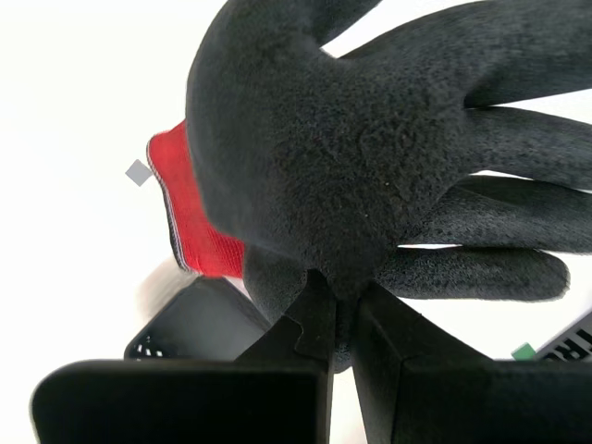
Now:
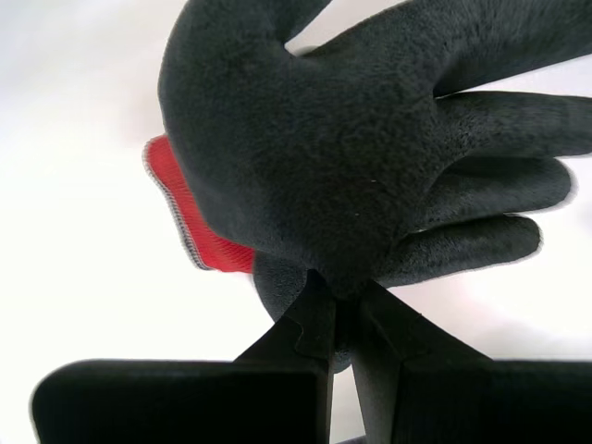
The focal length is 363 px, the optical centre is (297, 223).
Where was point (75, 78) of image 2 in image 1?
[18, 339]
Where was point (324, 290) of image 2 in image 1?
on the gripper
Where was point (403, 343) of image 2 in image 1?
on the gripper
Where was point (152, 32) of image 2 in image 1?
[60, 291]
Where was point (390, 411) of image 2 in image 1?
on the gripper
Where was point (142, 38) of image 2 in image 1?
[55, 297]
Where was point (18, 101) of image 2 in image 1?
out of view
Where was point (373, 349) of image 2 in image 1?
on the gripper
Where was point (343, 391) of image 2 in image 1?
out of view
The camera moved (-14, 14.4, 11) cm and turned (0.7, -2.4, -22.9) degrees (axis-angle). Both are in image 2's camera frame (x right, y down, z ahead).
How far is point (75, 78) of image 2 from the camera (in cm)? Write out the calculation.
Same point in image 1: (18, 339)
Lens distortion: small
With the camera's turn undone = (18, 339) rotated by (-0.7, 2.4, 22.9) degrees = (18, 229)
Disparity in y = 229 − 78 = 151 px
Pixels from centre = 229 − 223 = 6 px
Depth = (focal length × move down − pixels from centre × move ahead) ÷ disparity = (363 × 14.4 − 6 × 11) ÷ 151 = (5227.2 − 66) ÷ 151 = 5161.2 ÷ 151 = 34.2 cm
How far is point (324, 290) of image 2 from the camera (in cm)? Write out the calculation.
Same point in image 1: it moves with the camera, so can't triangulate
Estimated depth ≈ 8.6 cm
